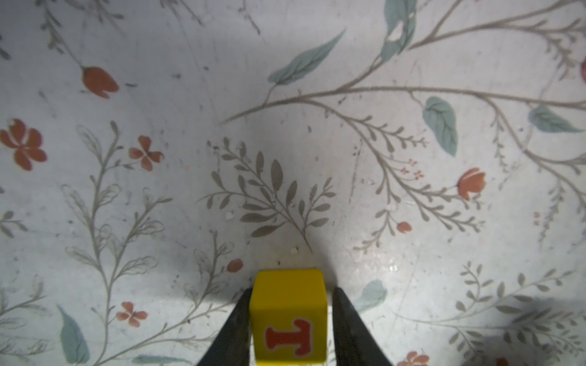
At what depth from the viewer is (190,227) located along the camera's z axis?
0.088 m

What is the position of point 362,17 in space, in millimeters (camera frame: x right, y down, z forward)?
(23, -51, 68)

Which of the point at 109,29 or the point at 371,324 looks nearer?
the point at 109,29

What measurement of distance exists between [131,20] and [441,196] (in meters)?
0.128

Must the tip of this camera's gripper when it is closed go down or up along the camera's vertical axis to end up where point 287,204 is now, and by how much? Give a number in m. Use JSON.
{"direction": "up", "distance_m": 0.042}

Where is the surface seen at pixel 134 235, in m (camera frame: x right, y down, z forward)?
(-0.068, 0.021, 0.088)

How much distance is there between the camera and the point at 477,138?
0.259 ft

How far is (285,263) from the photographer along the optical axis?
9.3 cm

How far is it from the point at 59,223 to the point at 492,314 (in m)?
0.202

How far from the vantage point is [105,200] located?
0.276ft

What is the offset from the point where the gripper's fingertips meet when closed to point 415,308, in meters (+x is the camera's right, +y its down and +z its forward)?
(0.060, 0.006, 0.006)

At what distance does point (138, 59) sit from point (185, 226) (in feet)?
0.196

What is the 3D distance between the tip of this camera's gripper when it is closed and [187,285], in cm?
4.9

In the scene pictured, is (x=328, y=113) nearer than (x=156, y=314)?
Yes

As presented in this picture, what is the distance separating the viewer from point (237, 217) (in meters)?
0.087

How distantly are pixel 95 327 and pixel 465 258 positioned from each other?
0.179 m

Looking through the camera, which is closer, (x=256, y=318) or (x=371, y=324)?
(x=256, y=318)

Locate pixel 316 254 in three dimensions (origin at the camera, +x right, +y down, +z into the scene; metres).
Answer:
(0.010, 0.030, 0.092)

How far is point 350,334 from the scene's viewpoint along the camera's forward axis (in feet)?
0.223

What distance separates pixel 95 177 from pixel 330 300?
112 millimetres

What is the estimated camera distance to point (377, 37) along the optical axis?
7.0 cm

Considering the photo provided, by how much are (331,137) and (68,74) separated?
0.312 ft

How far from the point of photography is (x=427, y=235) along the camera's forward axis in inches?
3.52

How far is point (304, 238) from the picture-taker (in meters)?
0.089

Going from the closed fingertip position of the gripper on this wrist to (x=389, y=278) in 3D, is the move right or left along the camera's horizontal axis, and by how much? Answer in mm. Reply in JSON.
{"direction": "right", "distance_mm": 45}
